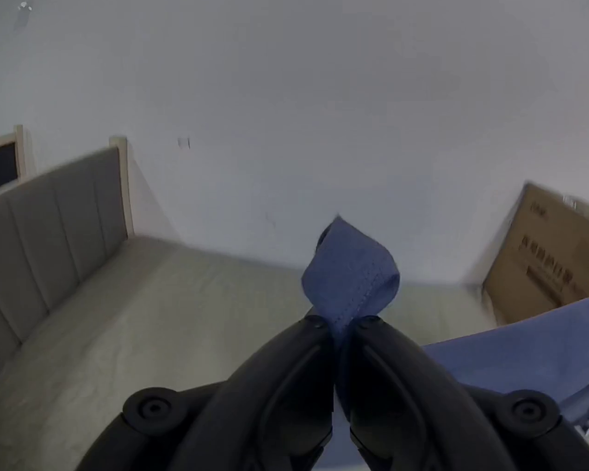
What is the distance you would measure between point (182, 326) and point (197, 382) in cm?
17.4

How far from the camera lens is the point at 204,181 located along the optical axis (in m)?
0.864

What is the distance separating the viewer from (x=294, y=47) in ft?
2.075

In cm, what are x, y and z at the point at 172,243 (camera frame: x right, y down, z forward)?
(-47.9, 4.5, 98.2)

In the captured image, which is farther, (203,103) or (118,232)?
(118,232)

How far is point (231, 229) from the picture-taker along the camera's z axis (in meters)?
0.934

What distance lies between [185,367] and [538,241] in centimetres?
112.2

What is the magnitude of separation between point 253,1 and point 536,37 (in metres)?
0.987

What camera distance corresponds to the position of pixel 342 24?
578 mm

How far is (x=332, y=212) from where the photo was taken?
0.852 m

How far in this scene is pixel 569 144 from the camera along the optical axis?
58.5 centimetres

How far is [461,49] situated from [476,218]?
594 mm

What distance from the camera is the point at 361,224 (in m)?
0.856

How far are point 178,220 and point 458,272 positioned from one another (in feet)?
3.616

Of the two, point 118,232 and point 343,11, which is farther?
point 118,232

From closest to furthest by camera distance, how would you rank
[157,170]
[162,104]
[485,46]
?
1. [485,46]
2. [162,104]
3. [157,170]

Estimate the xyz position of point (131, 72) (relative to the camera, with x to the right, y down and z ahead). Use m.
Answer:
(-0.622, -0.537, 0.716)

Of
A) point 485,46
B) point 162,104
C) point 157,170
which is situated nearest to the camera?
point 485,46

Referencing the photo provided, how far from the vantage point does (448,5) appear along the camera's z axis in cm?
48.1

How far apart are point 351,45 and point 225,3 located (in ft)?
1.408

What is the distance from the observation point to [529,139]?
0.623 meters

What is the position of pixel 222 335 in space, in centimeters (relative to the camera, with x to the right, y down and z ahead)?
(-19.3, 26.4, 66.0)
